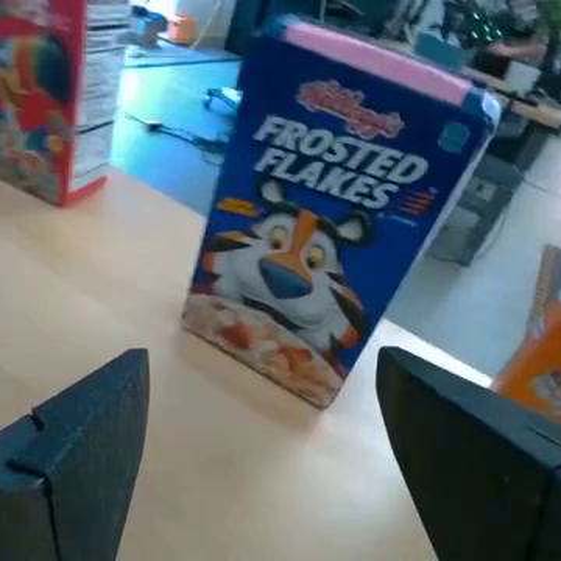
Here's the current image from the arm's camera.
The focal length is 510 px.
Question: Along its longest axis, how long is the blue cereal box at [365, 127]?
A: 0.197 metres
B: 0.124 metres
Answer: B

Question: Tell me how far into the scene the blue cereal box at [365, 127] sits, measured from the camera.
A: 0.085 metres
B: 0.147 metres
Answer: B

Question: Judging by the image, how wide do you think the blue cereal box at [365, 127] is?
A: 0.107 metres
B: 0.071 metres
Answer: B

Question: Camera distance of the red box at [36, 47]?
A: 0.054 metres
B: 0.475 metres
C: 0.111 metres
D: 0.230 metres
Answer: D

